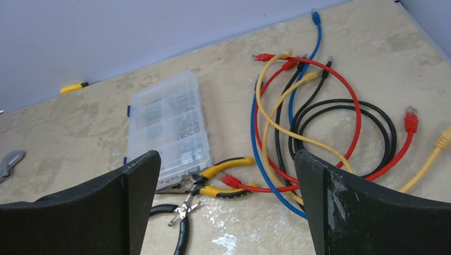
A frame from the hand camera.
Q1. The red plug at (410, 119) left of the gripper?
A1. no

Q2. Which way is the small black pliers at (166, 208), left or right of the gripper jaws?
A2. left

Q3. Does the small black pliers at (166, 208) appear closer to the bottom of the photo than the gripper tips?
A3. yes

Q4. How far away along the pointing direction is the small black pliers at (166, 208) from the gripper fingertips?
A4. approx. 6.7 cm

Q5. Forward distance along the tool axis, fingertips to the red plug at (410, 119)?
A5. approx. 12.5 cm

